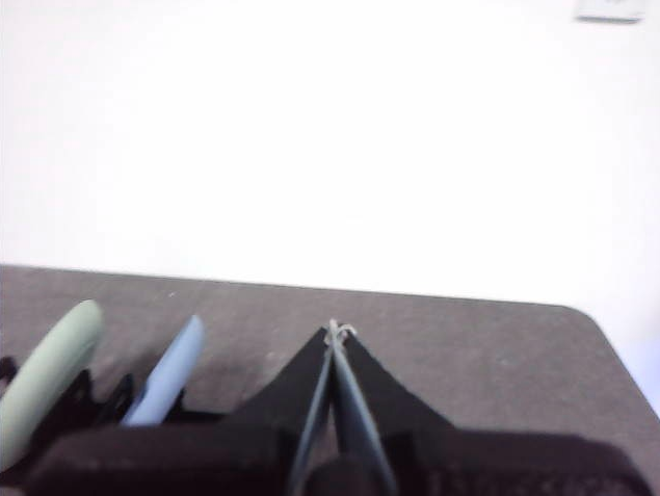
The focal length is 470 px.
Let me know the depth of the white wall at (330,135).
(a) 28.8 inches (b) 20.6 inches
(a) 28.8 inches
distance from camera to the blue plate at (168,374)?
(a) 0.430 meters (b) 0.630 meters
(a) 0.430 meters
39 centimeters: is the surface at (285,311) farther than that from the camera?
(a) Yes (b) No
(a) Yes
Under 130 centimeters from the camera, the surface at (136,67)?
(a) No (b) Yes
(b) Yes
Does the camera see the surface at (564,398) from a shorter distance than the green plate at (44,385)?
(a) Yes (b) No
(b) No
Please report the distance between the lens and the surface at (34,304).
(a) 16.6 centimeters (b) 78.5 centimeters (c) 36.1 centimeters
(b) 78.5 centimeters
